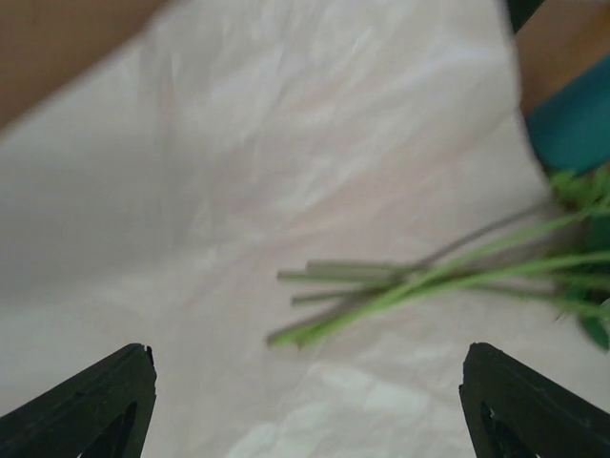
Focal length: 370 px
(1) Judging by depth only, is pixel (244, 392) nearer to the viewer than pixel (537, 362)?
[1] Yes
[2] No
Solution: 1
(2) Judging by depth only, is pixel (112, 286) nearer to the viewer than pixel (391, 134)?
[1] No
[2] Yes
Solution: 2
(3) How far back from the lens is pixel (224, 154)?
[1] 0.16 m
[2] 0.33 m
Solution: 2
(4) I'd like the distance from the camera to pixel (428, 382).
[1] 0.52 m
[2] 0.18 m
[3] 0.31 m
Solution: 3
